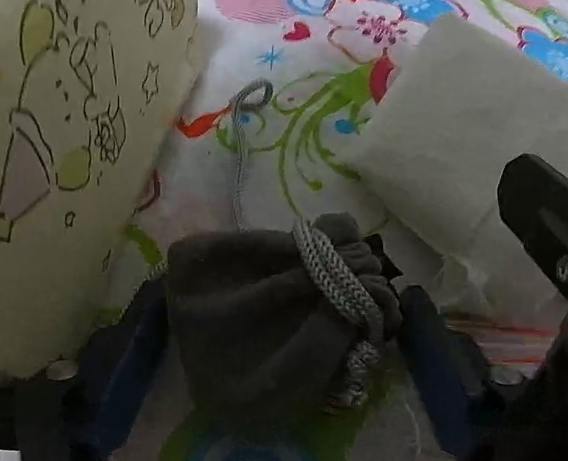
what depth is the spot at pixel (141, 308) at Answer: Looks like 0.099 metres.
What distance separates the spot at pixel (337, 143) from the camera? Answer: The spot at pixel (337, 143) sits about 0.165 metres away.
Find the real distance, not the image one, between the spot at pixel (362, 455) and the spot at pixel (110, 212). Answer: I'd say 0.101 metres.
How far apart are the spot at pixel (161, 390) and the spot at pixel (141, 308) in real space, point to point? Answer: roughly 0.032 metres
